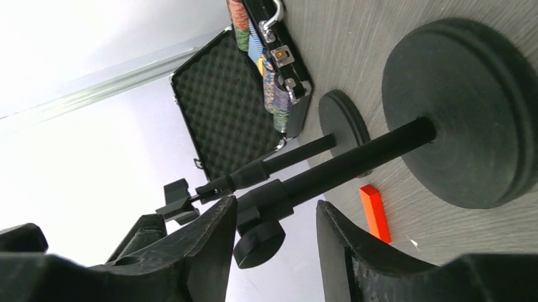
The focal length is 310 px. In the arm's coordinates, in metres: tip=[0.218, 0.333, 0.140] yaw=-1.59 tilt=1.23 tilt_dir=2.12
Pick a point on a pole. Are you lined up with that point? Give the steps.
Pole: pixel (348, 165)
Going straight down, the gripper lands at: (467, 127)
Offset right in the picture ≈ -0.007 m
Offset up in the picture ≈ -0.016 m
Picture right, in the arm's axes = (cos(yaw), sin(yaw)) = (cos(-1.59), sin(-1.59)) = (-0.019, -1.000)
Picture up, in the arm's axes = (-sin(yaw), cos(yaw)) = (1.000, -0.019)
Move = offset right × picture right + offset up × picture up = -0.007 × (-0.019, -1.000) + (-0.016) × (1.000, -0.019) = (-0.016, 0.007) m
Goal = tip + move = (0.218, 0.333) + (-0.016, 0.007) = (0.202, 0.340) m
Distance to move = √((-0.016)² + 0.007²) = 0.017 m
Lined up (within 0.02 m)? 0.017 < 0.02, so yes
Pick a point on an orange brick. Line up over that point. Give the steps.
Orange brick: pixel (374, 213)
Going straight down, the gripper lands at: (467, 127)
Offset right in the picture ≈ 0.041 m, ignoring height (the point only appears left of the landing spot because of the viewpoint)
Offset up in the picture ≈ -0.215 m
Picture right, in the arm's axes = (cos(yaw), sin(yaw)) = (cos(-1.59), sin(-1.59)) = (-0.019, -1.000)
Picture up, in the arm's axes = (-sin(yaw), cos(yaw)) = (1.000, -0.019)
Move = offset right × picture right + offset up × picture up = 0.041 × (-0.019, -1.000) + (-0.215) × (1.000, -0.019) = (-0.216, -0.037) m
Goal = tip + move = (0.218, 0.333) + (-0.216, -0.037) = (0.002, 0.296) m
Distance to move = √((-0.216)² + (-0.037)²) = 0.219 m
Lined up to begin with (within 0.02 m)? 0.219 ≥ 0.02, so no
